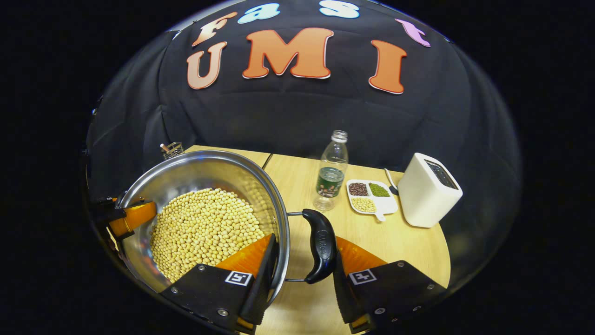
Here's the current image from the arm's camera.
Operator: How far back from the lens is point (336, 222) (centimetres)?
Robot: Around 34 cm.
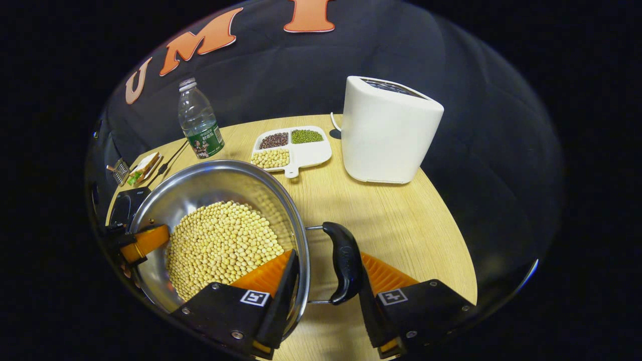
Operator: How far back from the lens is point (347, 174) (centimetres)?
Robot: Around 26 cm.
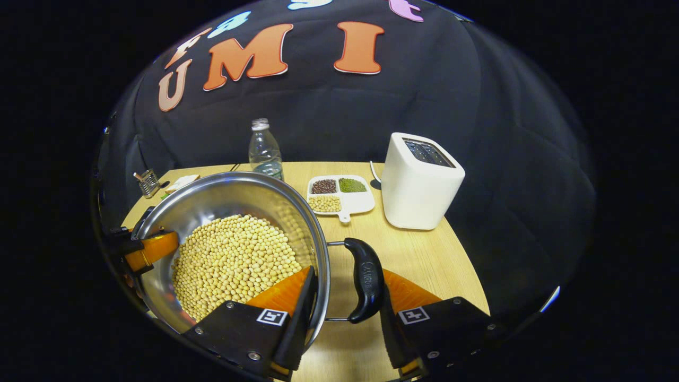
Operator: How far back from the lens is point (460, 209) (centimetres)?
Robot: Around 63 cm.
